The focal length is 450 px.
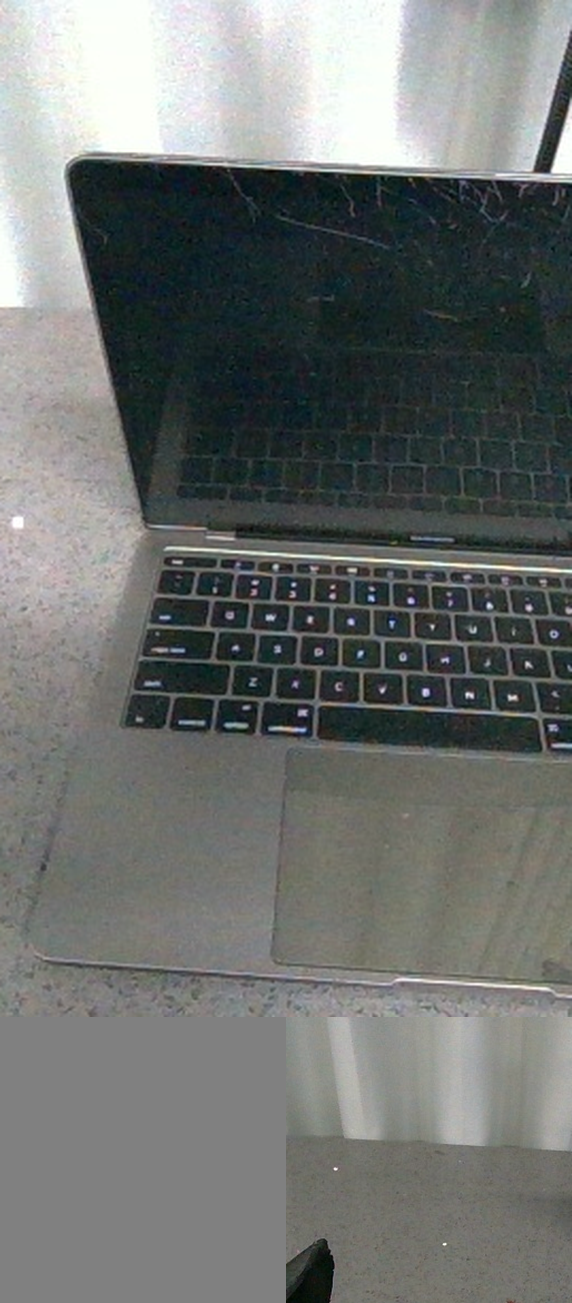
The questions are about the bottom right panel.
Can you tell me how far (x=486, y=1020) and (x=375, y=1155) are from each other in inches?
9.25

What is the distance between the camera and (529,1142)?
2.113 ft

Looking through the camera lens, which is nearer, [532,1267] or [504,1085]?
[532,1267]

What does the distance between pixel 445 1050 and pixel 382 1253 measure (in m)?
0.27

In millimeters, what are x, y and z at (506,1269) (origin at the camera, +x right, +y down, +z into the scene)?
(78, 109, 438)

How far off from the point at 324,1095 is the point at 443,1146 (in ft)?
0.61

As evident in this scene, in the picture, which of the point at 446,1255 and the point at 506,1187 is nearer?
the point at 446,1255

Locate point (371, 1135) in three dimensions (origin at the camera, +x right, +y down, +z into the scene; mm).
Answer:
(-83, -36, 658)

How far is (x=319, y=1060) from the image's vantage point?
62.8 centimetres

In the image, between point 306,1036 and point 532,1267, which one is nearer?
point 532,1267

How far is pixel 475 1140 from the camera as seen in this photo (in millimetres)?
641

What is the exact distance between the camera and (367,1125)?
0.65 metres

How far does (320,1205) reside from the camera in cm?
53.1

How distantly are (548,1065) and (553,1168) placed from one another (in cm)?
13.9

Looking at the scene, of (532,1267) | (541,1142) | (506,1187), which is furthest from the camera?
(541,1142)

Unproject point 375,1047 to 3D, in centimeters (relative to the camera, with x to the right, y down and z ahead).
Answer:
(-6.9, -14.8, 59.4)

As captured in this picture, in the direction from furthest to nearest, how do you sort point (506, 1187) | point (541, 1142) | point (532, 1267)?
point (541, 1142) > point (506, 1187) > point (532, 1267)

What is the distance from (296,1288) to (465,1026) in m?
0.51

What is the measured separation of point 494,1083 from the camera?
0.60m

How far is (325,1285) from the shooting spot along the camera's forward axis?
0.10 m

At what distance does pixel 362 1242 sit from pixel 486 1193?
16.6 centimetres

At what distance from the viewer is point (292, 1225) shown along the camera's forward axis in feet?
1.64

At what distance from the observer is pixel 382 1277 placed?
43.3 cm
